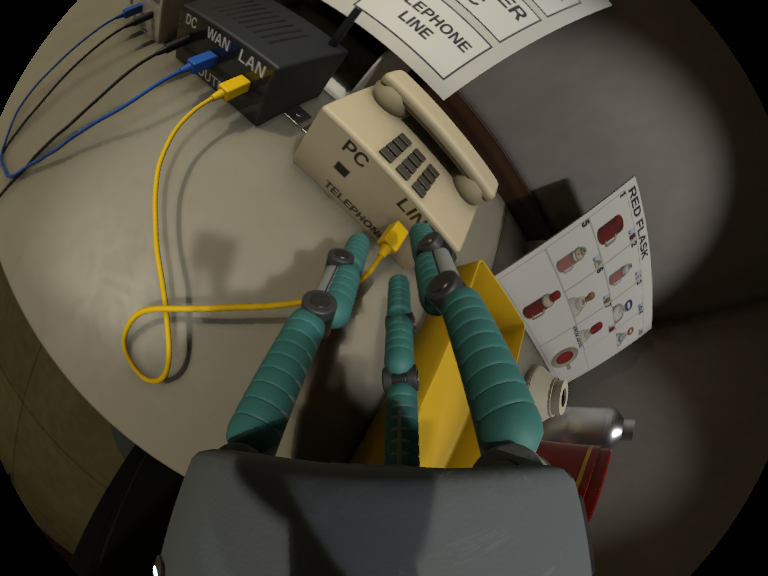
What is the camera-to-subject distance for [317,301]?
0.323ft

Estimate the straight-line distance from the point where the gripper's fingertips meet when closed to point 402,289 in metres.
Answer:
0.020

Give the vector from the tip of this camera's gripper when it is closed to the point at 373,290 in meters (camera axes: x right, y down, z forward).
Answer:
(-0.015, 0.019, 0.070)

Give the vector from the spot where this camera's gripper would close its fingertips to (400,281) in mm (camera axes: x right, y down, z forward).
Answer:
(6, 12, 11)

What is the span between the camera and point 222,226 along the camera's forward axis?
16.4 cm

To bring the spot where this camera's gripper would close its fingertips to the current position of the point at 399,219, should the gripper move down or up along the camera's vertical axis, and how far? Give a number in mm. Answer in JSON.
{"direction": "up", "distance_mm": 40}

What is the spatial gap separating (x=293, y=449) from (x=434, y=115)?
0.297 metres

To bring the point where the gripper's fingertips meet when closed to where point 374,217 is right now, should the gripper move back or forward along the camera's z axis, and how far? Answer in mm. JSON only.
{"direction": "forward", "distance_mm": 52}

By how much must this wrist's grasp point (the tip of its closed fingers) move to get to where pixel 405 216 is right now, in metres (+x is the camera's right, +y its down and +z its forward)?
(0.012, -0.041, 0.034)

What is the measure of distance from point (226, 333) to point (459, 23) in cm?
34.8

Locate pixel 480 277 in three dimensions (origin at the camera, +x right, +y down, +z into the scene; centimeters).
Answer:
(11.5, -1.3, 28.7)

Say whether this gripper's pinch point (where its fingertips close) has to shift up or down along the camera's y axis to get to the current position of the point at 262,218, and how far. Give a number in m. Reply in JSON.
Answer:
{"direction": "up", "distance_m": 0.039}

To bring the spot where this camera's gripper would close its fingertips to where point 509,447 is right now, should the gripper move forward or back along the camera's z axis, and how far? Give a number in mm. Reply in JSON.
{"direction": "back", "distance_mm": 129}

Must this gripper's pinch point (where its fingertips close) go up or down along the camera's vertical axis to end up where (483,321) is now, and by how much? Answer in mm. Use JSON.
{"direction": "down", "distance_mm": 27}

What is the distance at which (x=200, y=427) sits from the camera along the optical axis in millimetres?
129

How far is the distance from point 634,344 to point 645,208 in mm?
400

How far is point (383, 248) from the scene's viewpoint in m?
0.196

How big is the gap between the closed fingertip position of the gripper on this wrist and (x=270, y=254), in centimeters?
9.7

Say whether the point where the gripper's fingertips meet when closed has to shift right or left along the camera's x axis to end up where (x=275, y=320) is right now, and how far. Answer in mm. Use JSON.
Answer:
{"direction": "left", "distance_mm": 88}

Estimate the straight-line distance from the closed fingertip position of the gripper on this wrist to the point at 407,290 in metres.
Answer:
0.023
